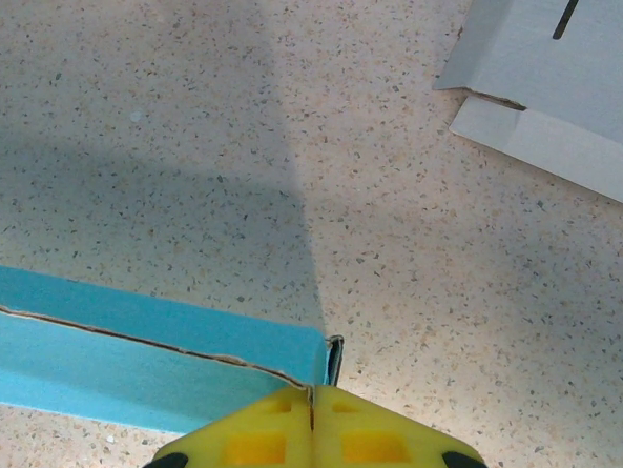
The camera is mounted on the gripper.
Along the camera's viewing axis, the cardboard located at <556, 105> is twenty-three centimetres out.
In the plane perpendicular to the gripper's axis, the tool must move to align with the cardboard located at <556, 105> by fourteen centimetres to the right and five centimetres up.
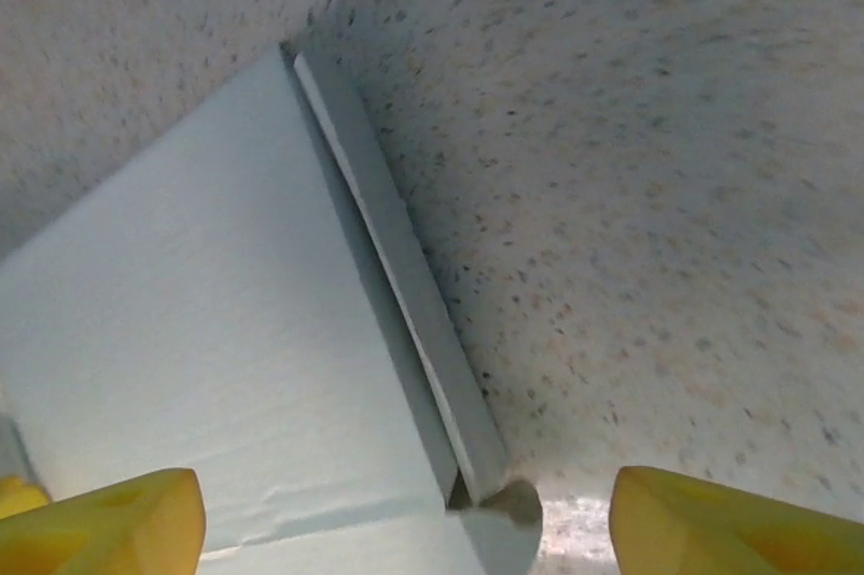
Along the camera's viewing axis, the white box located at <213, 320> is eighteen centimetres out.
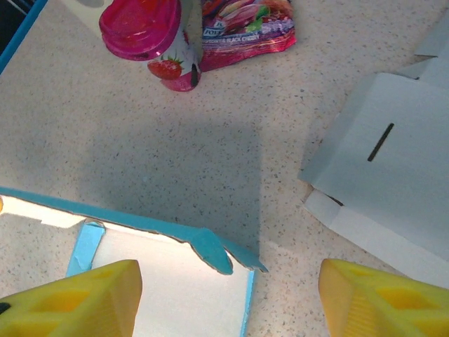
Along the camera's viewing axis, the cardboard located at <381, 159> is twenty-four centimetres out.
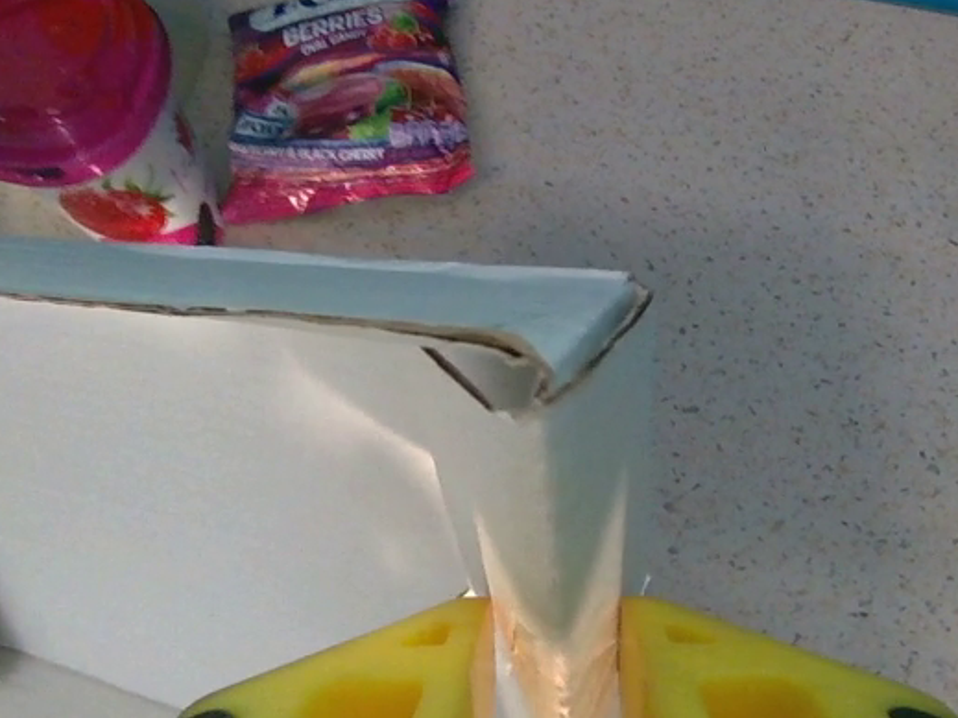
Along the camera's viewing axis, the pink cup is twenty-six centimetres out.
